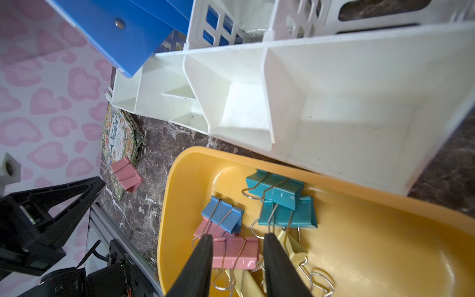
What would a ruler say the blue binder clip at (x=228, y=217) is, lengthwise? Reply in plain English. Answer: It measures roughly 5.0 centimetres.
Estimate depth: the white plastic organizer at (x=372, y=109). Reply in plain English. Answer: Depth: 13.4 centimetres.
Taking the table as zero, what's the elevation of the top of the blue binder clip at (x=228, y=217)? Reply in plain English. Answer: Its top is 2.5 centimetres up.
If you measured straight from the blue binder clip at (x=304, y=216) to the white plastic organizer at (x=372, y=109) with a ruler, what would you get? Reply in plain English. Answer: Straight line: 9.9 centimetres.
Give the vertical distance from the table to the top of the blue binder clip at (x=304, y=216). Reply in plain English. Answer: Its top is 2.4 centimetres up.
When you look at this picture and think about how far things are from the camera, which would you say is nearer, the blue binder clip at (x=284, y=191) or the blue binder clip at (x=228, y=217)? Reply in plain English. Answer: The blue binder clip at (x=284, y=191) sits closer.
